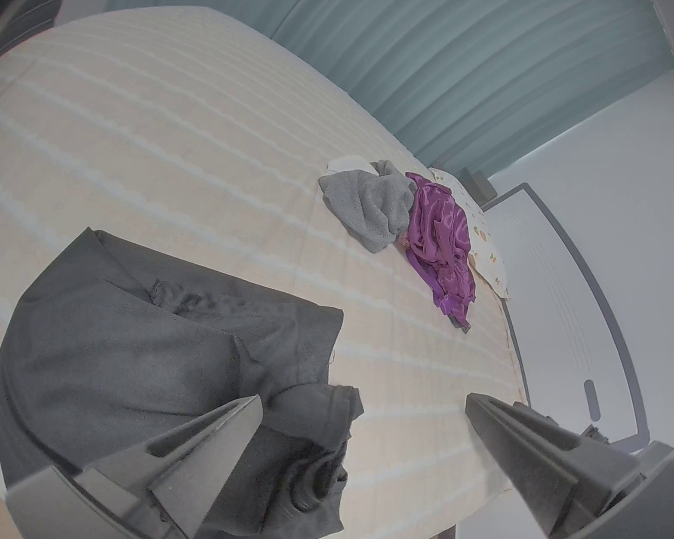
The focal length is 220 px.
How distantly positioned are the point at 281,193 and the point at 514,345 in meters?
1.010

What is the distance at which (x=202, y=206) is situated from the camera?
0.749 feet

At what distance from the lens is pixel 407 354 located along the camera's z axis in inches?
12.53

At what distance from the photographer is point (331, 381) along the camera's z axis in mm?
223

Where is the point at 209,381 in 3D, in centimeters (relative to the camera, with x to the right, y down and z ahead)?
(-9.9, 8.2, 14.7)

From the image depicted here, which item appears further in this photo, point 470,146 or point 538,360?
point 470,146

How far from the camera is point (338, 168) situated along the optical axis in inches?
16.44

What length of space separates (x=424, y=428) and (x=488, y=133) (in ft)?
5.614

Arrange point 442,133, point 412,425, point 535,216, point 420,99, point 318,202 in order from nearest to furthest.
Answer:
1. point 412,425
2. point 318,202
3. point 535,216
4. point 420,99
5. point 442,133

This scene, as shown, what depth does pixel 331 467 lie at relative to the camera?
0.528ft

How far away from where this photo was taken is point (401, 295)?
383 millimetres

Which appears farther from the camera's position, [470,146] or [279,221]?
[470,146]

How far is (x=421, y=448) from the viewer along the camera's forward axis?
24.0cm

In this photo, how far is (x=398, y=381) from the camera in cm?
27.9

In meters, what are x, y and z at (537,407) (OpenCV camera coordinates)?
(0.733, 0.502, 0.527)

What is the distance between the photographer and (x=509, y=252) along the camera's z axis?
3.193 ft

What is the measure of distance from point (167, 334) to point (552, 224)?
1.410m

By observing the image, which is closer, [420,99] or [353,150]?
[353,150]

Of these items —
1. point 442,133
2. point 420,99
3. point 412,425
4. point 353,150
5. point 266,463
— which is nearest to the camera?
point 266,463

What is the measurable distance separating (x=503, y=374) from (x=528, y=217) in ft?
3.006

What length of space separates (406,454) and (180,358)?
28.1 cm

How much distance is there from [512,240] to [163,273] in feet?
4.492

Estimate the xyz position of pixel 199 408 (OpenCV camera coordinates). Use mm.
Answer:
(-104, 98, 132)
